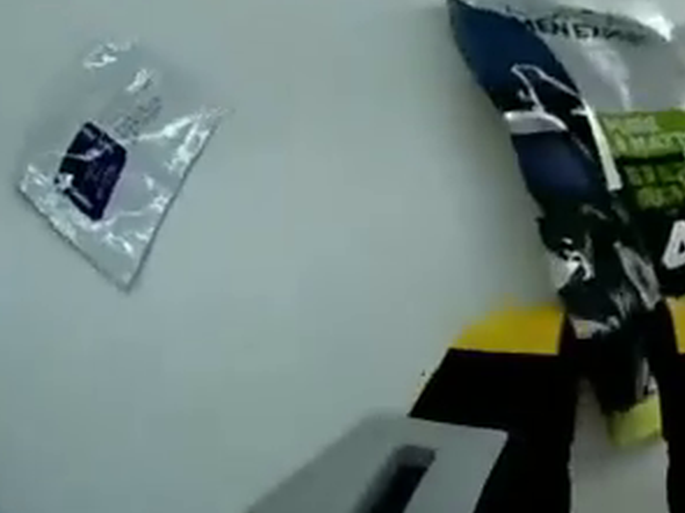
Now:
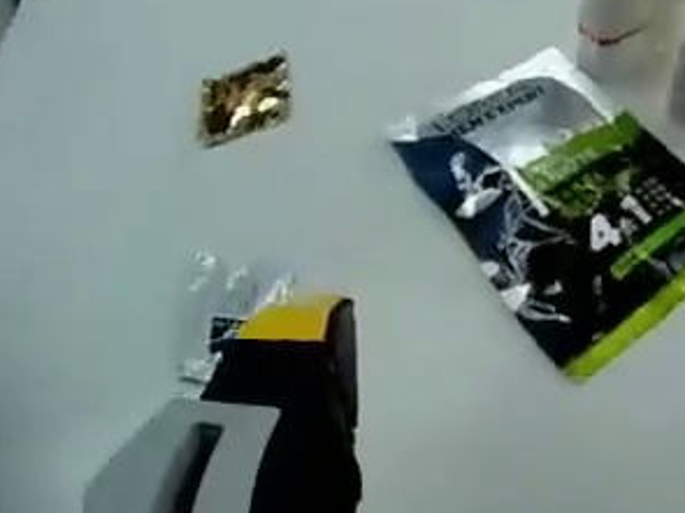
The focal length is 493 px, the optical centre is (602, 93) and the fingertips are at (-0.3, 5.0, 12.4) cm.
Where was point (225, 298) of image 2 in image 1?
[116, 102]
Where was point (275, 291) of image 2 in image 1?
[188, 122]
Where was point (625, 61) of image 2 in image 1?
out of view
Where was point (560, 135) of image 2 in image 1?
[652, 99]
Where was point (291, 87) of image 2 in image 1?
out of view
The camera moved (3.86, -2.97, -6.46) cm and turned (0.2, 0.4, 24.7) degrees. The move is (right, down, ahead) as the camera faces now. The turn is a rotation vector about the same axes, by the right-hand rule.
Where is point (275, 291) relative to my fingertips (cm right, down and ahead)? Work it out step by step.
Same point in image 1: (188, 122)
Lens distortion: too large to triangulate
Estimated depth ≈ 16.7 cm
Right of the camera ≈ -14.3 cm
Down from the camera ≈ 8.6 cm
Offset = (right, down, depth) − fingertips = (-14.3, 8.6, 16.7) − (-0.3, 5.0, 12.4) = (-14.0, 3.6, 4.3) cm
Between the fingers? no
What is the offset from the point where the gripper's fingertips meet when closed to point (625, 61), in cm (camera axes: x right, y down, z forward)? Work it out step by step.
Same point in image 1: out of view, so can't triangulate
Estimated depth ≈ 28.7 cm
Right of the camera = (x − centre x) × depth / focal length = (625 − 602) × 28.7 / 493 = 1.3 cm
Down from the camera = (y − centre y) × depth / focal length = (61 − 93) × 28.7 / 493 = -1.9 cm
Offset = (right, down, depth) − fingertips = (1.3, -1.9, 28.7) − (-0.3, 5.0, 12.4) = (1.6, -6.9, 16.3) cm
Between the fingers? no
